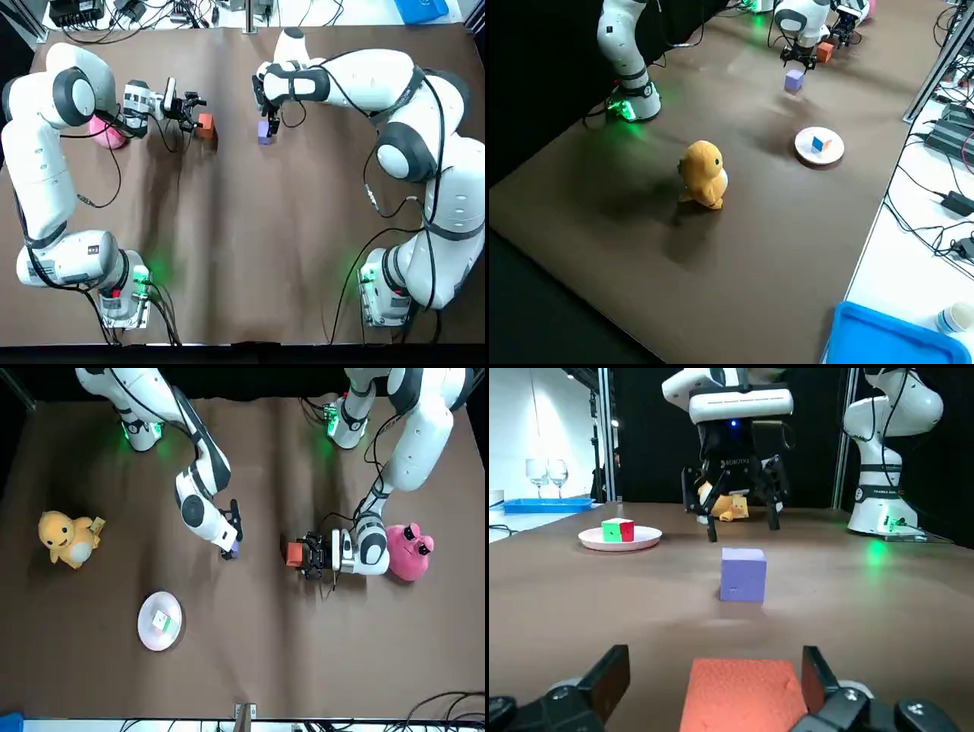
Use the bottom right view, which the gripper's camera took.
(1) Which way and how far, horizontally and vertically, to line the fingers up with the orange foam square block located at x=743, y=696?
Solution: Shift it 1.4 cm to the right and 2.1 cm down.
(2) What's the camera depth reading for the orange foam square block located at x=743, y=696?
Solution: 15.0 cm from the camera.
